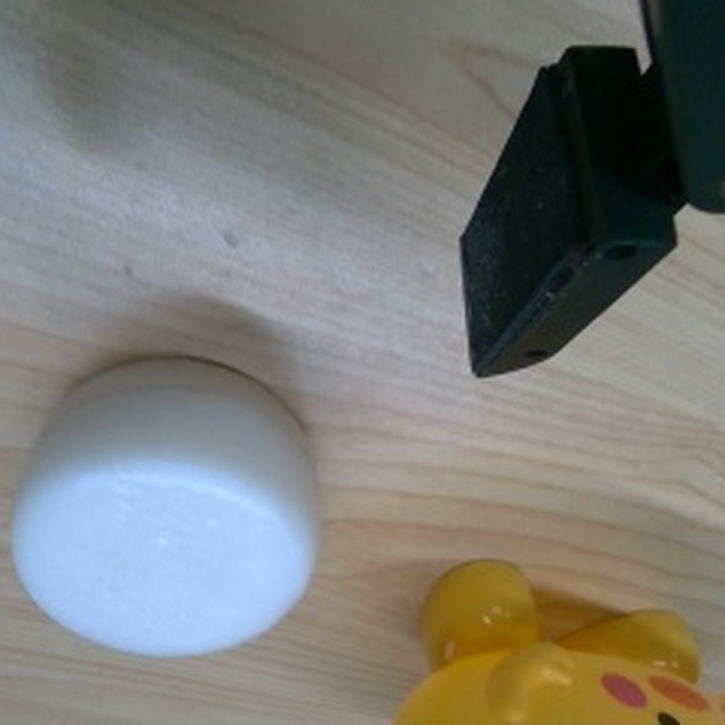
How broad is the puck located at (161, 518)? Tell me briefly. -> 5.9 cm
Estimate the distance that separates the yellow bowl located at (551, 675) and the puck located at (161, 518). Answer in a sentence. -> It's about 10.0 cm.
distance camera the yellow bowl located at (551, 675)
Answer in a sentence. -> It's about 15.2 cm away.
